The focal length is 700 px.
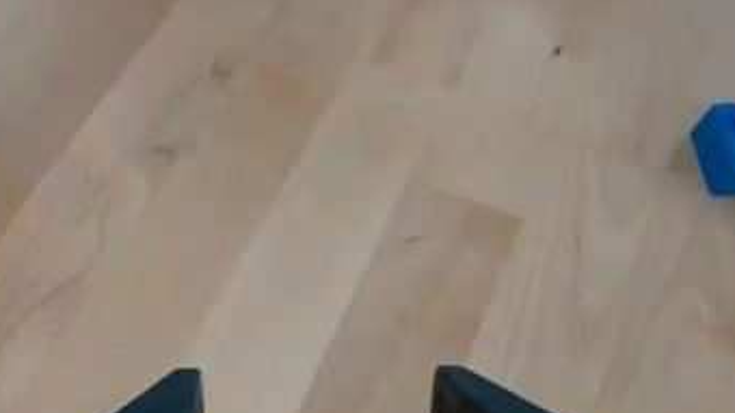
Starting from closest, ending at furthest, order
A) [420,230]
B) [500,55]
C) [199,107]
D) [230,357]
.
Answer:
[230,357]
[420,230]
[199,107]
[500,55]

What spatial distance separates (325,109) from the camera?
1.032 feet

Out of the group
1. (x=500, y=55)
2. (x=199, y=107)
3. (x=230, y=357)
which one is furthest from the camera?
(x=500, y=55)

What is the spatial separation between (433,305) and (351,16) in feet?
0.497

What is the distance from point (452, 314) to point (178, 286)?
0.105 metres

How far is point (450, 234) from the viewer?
0.286m

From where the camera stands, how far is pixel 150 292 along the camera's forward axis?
26.0 cm

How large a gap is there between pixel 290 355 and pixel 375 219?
67 mm

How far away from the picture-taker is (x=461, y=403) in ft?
0.304

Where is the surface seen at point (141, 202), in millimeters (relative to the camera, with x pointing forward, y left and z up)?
(281, 93, 2)

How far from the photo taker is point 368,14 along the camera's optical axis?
346mm

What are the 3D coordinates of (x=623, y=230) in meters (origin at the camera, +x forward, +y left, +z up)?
(0.294, -0.099, -0.010)

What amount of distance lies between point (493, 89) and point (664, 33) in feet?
0.285

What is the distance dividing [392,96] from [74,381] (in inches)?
7.12

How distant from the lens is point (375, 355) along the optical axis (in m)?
0.255

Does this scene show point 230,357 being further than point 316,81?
No

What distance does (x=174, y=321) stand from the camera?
25.4cm

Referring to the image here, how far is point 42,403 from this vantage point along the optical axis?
0.757ft

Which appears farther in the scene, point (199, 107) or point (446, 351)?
point (199, 107)

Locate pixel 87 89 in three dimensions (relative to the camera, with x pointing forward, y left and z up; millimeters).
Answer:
(310, 127, 54)

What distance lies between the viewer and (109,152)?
0.960 feet

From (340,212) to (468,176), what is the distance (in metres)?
0.056

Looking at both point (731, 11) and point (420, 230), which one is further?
point (731, 11)
